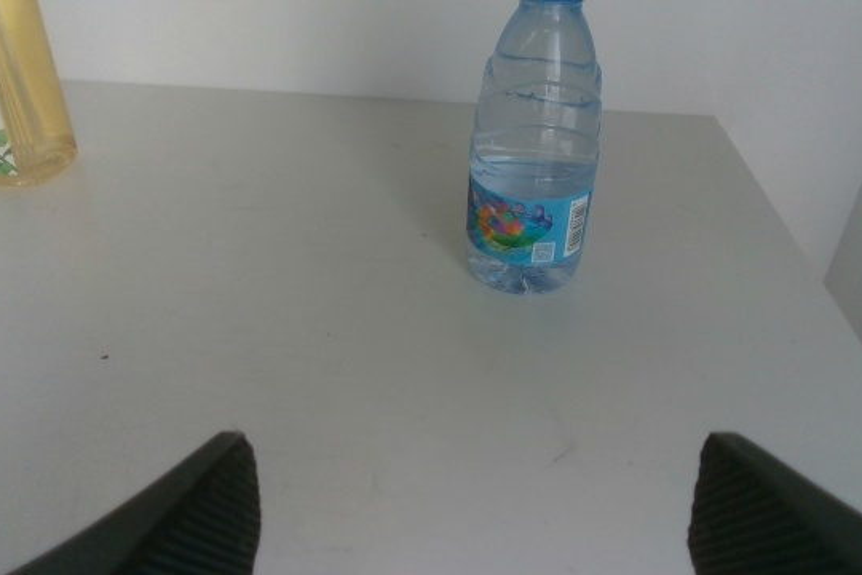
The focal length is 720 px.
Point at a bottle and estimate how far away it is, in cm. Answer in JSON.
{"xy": [540, 103], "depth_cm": 33.5}
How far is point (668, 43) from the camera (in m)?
0.57
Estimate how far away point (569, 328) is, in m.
0.37
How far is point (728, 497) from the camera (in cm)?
10.5
